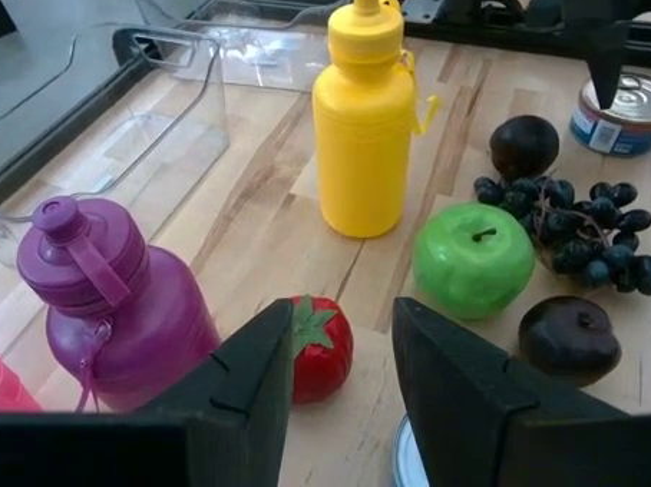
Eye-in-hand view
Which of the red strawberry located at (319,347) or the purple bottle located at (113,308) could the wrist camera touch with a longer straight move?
the red strawberry
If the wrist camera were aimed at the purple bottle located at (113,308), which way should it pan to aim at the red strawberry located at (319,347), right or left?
right
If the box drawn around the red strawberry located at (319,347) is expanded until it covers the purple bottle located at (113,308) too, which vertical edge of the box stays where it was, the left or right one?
right
